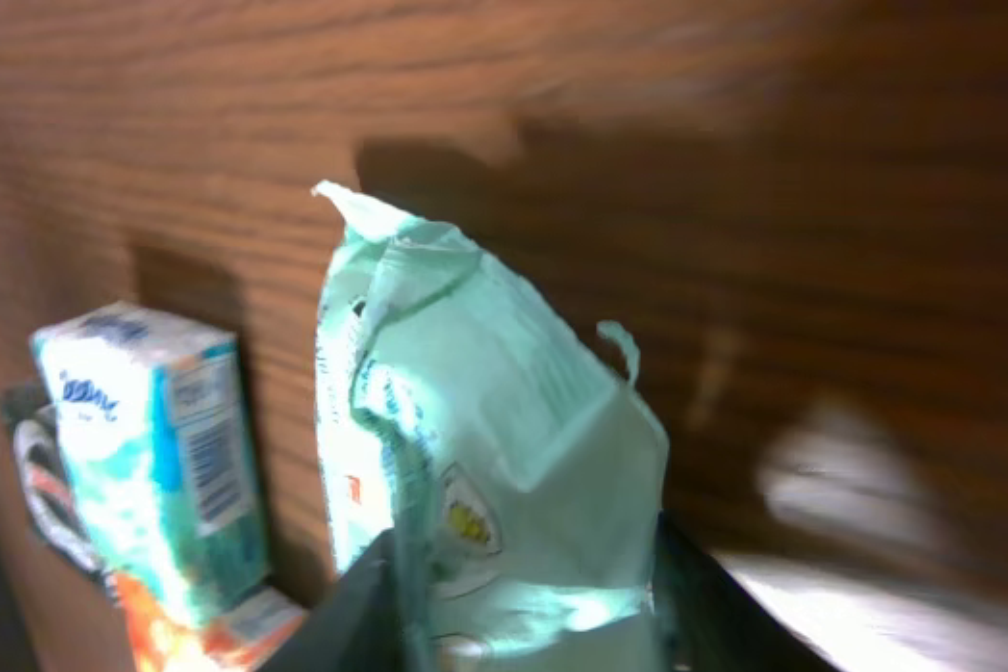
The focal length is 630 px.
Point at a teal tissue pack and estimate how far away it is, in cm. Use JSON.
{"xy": [139, 366], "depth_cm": 13.6}
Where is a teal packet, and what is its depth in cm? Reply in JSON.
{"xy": [493, 443], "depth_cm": 7.5}
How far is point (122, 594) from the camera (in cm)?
19.2
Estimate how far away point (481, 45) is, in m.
0.093
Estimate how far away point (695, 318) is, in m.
0.087
